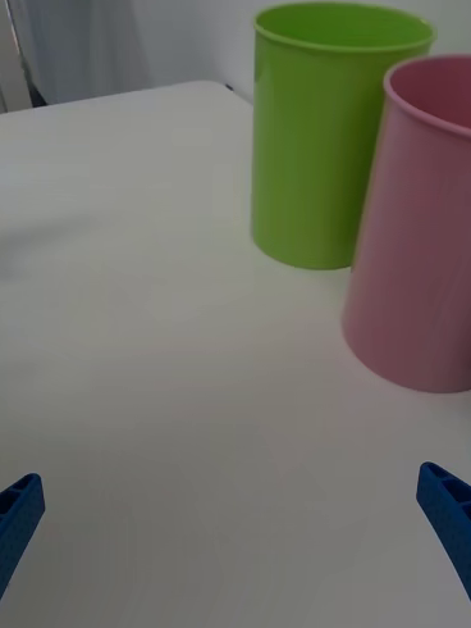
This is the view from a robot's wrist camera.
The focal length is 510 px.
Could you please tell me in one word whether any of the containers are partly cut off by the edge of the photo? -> Yes
Pick the nearer of pixel x=35, y=371 and pixel x=53, y=87. -> Pixel x=35, y=371
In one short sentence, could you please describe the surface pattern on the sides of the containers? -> Their sides look plain and smooth, with no visible pattern.
quick q: pixel x=14, y=247 under 20 centimetres from the cam? True or false? -> False
How far do you reckon the pink bin @ x=458, y=228 is from pixel x=278, y=590, in centimeters? Round it. Say it as you would aloud. -> Twenty-six centimetres
The green bin @ x=328, y=139 closer than the pink bin @ x=458, y=228? True or false? -> False
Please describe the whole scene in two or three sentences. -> A green container and a pink container, both round and open at the top, stand on a smooth, pale surface at the right side of the view. The tips of two dark blue gripper fingers show at the lower left and lower right edges. The background is pale grey and somewhat blurry.
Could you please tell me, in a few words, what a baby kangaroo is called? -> A joey
